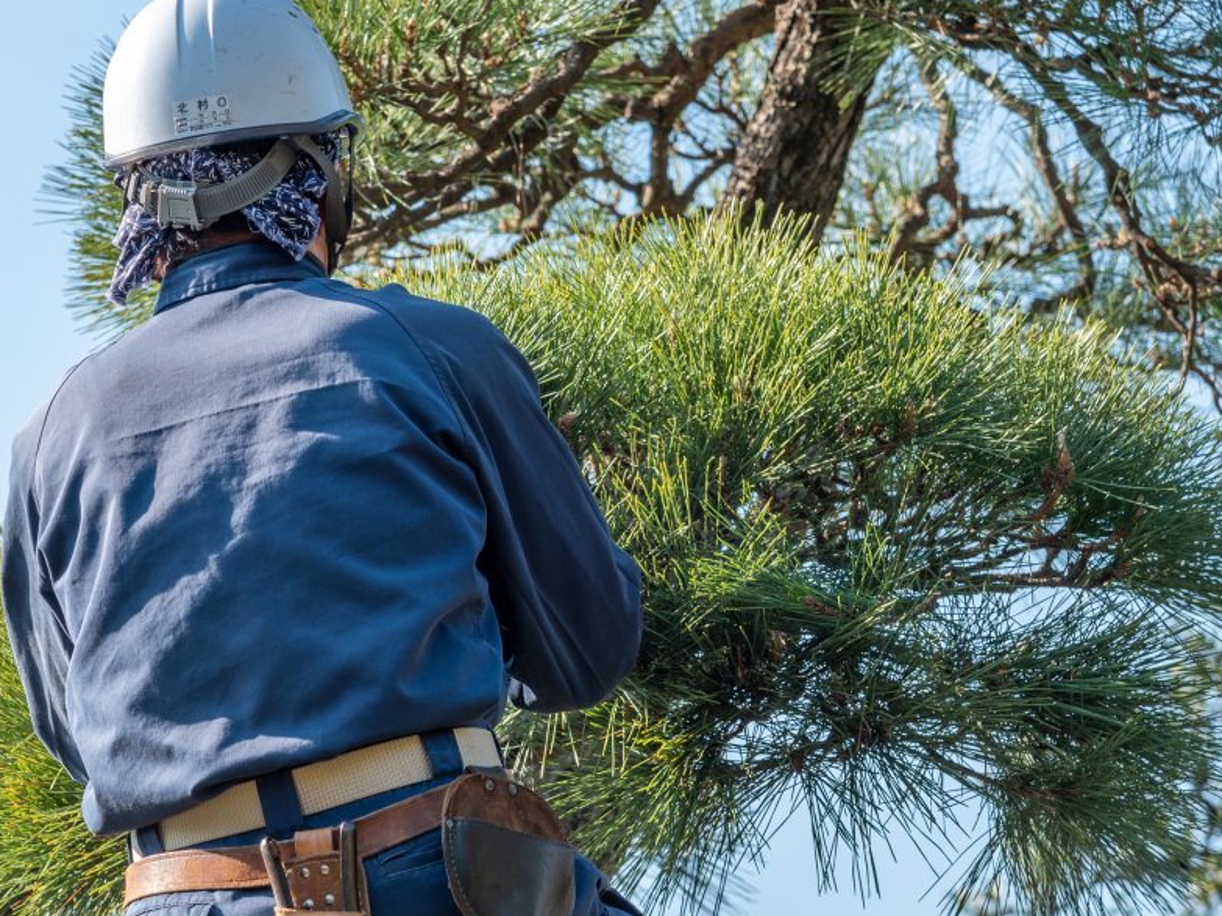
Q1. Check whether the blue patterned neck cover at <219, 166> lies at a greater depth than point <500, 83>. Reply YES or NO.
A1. NO

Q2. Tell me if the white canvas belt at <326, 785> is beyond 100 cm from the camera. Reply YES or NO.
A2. YES

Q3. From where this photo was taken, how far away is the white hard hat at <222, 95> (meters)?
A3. 3.000 m

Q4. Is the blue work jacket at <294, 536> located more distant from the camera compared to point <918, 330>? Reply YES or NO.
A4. NO

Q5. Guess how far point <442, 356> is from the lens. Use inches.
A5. 111.7 in

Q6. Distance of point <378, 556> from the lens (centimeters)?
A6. 273.3 cm

